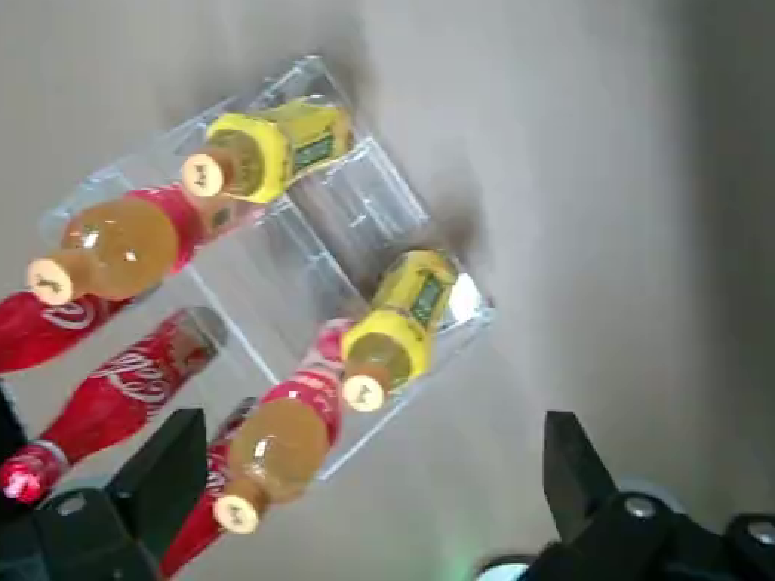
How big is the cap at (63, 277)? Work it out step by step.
Actual size ≈ 3.4 cm
Endpoints: (27, 277), (89, 277)
Size in the image = 89 - 27 = 62 px
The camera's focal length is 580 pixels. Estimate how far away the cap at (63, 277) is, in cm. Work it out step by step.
Depth = focal length * actual size / size in the image = 580 * 3.4 / 62 = 31.8 cm
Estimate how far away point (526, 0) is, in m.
0.496
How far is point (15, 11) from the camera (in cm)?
61.2
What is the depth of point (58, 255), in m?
0.329
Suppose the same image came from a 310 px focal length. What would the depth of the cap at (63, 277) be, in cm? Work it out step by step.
Depth = focal length * actual size / size in the image = 310 * 3.4 / 62 = 17.0 cm
